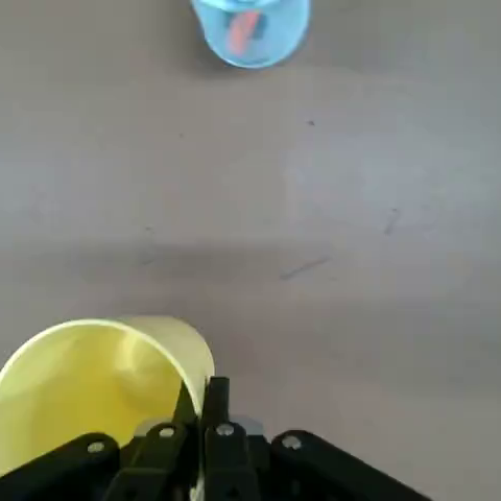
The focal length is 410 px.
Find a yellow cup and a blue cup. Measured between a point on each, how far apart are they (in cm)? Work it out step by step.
Yellow cup: pixel (108, 376), depth: about 19.6 cm
Blue cup: pixel (282, 23), depth: about 25.2 cm
Difference in the image plane: about 22.4 cm
Depth difference = 25.2 - 19.6 = 5.6 cm
Distance = sqrt(difference in the image plane^2 + depth difference^2) = sqrt(22.4^2 + 5.6^2) = 23.1 cm
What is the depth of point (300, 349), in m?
0.326
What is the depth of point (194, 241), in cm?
33.3
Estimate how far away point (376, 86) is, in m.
0.299
